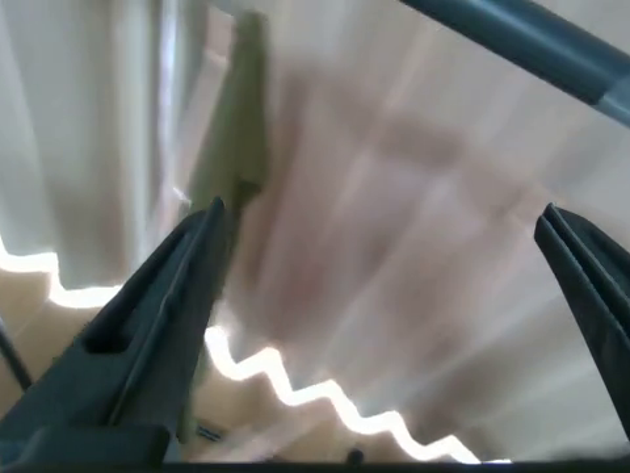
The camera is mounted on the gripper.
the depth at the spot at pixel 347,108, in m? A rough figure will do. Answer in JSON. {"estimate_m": 0.52}
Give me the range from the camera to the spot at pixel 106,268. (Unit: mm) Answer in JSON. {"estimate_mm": 977}
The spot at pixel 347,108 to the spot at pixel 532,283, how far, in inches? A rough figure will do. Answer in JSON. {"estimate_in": 16}
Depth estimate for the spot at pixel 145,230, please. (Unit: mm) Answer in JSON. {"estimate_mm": 819}
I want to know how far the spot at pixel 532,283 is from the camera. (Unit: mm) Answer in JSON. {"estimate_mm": 662}
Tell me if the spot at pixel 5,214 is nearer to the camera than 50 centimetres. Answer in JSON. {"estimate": false}
